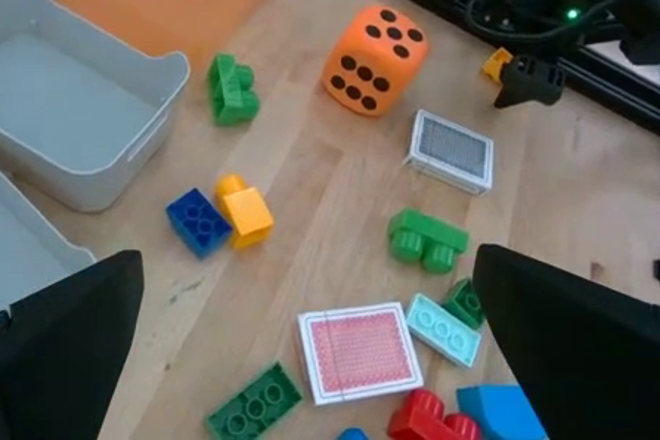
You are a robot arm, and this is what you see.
If the gripper swept sideways toward the die seen at 381,49, which of its sides, right or left, would the gripper reach last, as seen from the camera?
right
Would light from a torch held at the die seen at 381,49 have to travel left or right across the picture to reach the yellow plastic block seen at 244,208?
left
